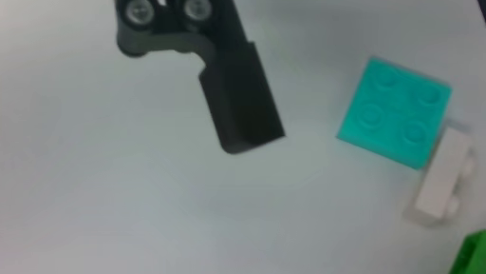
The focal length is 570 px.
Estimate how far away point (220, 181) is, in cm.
21.1
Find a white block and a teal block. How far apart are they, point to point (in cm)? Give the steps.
White block: at (436, 204), depth ~ 19.6 cm
Teal block: at (393, 118), depth ~ 20.7 cm
Gap in the image plane ~ 3.1 cm
Depth gap = 20.7 - 19.6 = 1.1 cm
Distance = sqrt(gap in the image plane**2 + depth gap**2) = sqrt(3.1**2 + 1.1**2) = 3.3 cm
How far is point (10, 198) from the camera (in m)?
0.212
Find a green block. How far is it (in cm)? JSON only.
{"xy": [480, 268], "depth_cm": 18.5}
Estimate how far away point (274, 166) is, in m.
0.212
